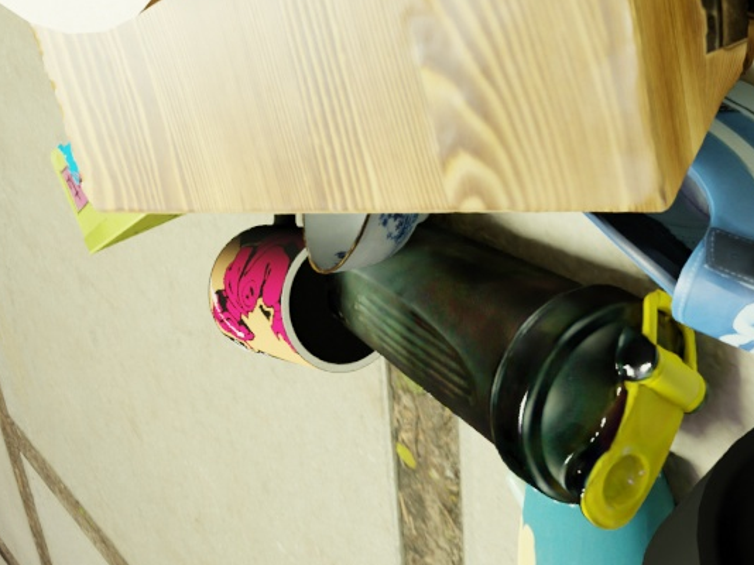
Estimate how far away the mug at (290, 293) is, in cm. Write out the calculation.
Edge pixels: (255, 226), (341, 372)
Real size parallel to the image plane ≈ 10.2 cm
Size in the image = √((341 - 255)² + (372 - 226)²) = 169 px
Focal length ≈ 1300 px
Distance = focal length · real size / size in the image = 1300 · 10.2 / 169 = 78.5 cm
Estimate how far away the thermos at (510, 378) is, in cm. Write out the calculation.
Edge pixels: (334, 276), (662, 469)
Real size parallel to the image plane ≈ 18.2 cm
Size in the image = √((662 - 334)² + (469 - 276)²) = 381 px
Distance = focal length · real size / size in the image = 1300 · 18.2 / 381 = 62.1 cm
